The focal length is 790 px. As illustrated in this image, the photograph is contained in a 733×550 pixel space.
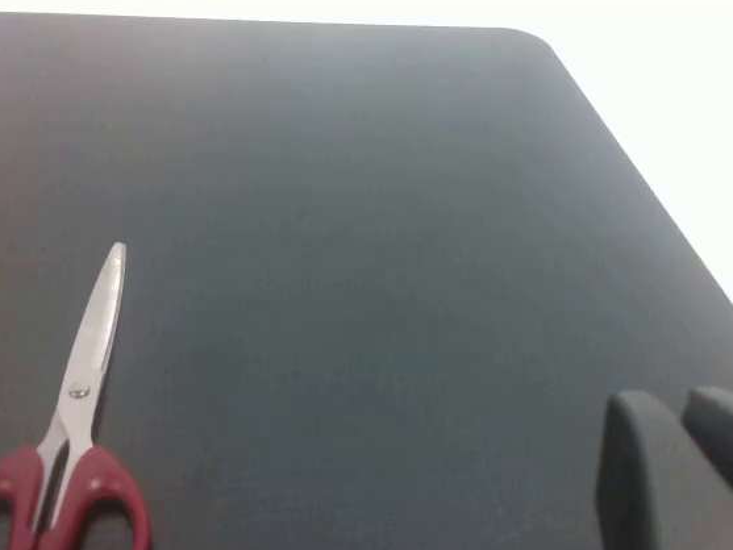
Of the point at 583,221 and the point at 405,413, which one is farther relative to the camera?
the point at 583,221

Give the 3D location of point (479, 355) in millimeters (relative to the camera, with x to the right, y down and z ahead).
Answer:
(45, 32, 315)

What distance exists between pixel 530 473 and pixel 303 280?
0.407 feet

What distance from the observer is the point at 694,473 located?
88 millimetres

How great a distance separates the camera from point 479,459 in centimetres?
27.1

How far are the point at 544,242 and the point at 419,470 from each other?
6.37 inches

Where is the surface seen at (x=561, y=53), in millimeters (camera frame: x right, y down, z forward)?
(134, -152, 553)

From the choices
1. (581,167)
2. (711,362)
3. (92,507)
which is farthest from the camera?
(581,167)

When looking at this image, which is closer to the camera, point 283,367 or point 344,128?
point 283,367

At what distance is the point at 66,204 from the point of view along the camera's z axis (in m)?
0.35

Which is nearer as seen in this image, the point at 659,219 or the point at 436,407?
the point at 436,407

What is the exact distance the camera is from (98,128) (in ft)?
1.32

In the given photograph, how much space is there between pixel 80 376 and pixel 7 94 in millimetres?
217

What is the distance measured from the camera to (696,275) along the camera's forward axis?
1.246 ft

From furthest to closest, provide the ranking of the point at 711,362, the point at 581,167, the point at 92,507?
the point at 581,167 → the point at 711,362 → the point at 92,507

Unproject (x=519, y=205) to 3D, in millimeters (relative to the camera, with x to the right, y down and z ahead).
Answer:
(78, -35, 409)

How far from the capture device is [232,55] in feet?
1.60

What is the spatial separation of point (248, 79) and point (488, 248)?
18.8 centimetres

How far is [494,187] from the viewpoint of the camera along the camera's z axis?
41.9cm

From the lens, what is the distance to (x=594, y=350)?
1.072ft

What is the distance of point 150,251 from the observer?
1.088 ft

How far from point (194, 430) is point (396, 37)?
1.214 ft

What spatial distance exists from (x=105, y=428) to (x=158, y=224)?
0.12m
